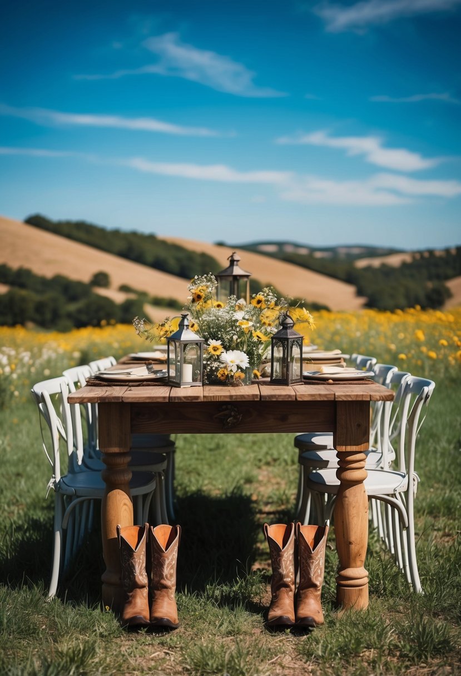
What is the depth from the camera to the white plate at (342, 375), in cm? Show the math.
Edge pixels: (302, 376), (373, 373)
Real span parallel to the image plane ≈ 32.4 cm
Apparent span = √((373 - 302)² + (376 - 373)²) = 71 px
Focal length ≈ 620 px
Distance = focal length × real span / apparent span = 620 × 32.4 / 71 = 282.9 cm
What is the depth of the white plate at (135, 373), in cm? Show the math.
Edge pixels: (94, 374), (167, 373)
Real span parallel to the image plane ≈ 34.1 cm
Apparent span = √((167 - 94)² + (374 - 373)²) = 73 px
Distance = focal length × real span / apparent span = 620 × 34.1 / 73 = 289.6 cm
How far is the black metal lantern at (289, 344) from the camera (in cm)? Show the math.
Edge pixels: (287, 312), (285, 385)
Real span parallel to the image plane ≈ 32.1 cm
Apparent span = √((287 - 285)² + (385 - 312)²) = 73 px
Distance = focal length × real span / apparent span = 620 × 32.1 / 73 = 272.6 cm
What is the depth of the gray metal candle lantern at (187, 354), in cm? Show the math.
Edge pixels: (185, 312), (185, 386)
Real span parallel to the image plane ≈ 32.1 cm
Apparent span = 386 - 312 = 74 px
Distance = focal length × real span / apparent span = 620 × 32.1 / 74 = 268.9 cm
